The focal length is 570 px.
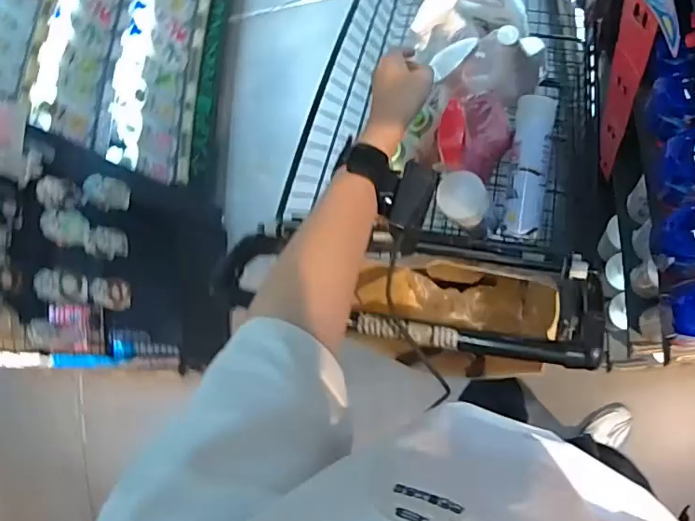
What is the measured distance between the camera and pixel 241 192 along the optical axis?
5.937ft

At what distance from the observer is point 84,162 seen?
1.374 meters

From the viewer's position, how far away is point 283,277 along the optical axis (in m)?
0.438

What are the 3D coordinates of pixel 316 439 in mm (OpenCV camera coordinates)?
(-20, 101, 315)

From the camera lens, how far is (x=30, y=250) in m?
1.075

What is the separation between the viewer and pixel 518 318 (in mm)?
922

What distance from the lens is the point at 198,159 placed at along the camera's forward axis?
176.5 cm

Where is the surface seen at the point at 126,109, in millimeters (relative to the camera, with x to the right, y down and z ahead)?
(-642, -410, 1504)

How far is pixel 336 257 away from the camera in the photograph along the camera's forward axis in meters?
0.459

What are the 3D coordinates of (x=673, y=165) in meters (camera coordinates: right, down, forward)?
(0.351, -0.102, 0.542)

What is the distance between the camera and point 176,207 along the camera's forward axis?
5.503 feet

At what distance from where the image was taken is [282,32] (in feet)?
6.247
